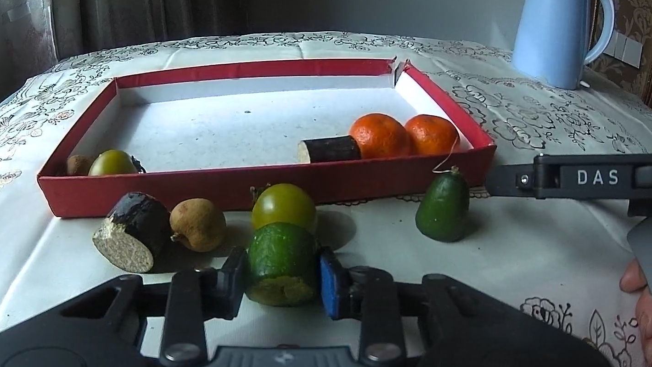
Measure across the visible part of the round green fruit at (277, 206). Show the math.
Actual size ~ 3.1 cm
Endpoints: (253, 205), (315, 209)
Apparent size = sqrt((315 - 253)**2 + (209 - 205)**2) = 62 px
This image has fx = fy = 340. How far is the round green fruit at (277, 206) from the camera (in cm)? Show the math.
Distance from the camera = focal length * actual size / apparent size = 340 * 3.1 / 62 = 17.0 cm
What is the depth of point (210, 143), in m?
0.268
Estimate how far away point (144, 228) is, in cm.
15.6
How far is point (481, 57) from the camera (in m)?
0.550
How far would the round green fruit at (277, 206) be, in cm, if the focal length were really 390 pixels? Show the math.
Distance from the camera = focal length * actual size / apparent size = 390 * 3.1 / 62 = 19.5 cm
